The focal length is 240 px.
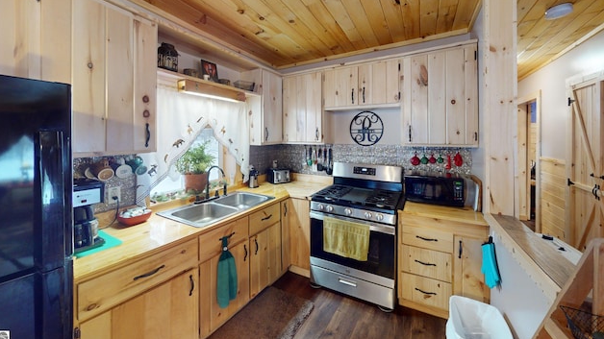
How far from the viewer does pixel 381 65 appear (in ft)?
7.64

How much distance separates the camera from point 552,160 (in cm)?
274

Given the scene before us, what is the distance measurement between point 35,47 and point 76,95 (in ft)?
0.76

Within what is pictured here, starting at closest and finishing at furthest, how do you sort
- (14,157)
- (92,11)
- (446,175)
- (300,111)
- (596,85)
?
1. (14,157)
2. (92,11)
3. (596,85)
4. (446,175)
5. (300,111)

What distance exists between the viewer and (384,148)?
8.65 ft

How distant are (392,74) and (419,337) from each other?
2252mm

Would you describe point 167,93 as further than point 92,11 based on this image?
Yes

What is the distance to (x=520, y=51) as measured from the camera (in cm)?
277

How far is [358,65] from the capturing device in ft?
8.01

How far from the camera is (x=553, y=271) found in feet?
2.63

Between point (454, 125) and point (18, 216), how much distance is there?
2629 mm

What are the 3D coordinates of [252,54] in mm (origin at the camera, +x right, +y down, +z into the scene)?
(-583, -1361, 2783)

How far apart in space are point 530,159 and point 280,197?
4380 mm

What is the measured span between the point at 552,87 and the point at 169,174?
4.12 meters

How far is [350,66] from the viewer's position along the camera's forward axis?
2478 mm

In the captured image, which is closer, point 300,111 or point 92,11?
point 92,11

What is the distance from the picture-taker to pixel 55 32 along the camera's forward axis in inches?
45.6

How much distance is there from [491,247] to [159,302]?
212 centimetres

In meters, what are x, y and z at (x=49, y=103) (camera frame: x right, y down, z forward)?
(-0.83, -0.22, 0.78)

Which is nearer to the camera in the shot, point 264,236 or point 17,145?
point 17,145

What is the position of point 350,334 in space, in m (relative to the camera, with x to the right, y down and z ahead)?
(0.37, 1.27, 1.80)

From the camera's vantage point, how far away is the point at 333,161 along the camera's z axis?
9.66 feet

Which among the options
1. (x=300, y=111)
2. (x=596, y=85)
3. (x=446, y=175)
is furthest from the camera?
(x=300, y=111)
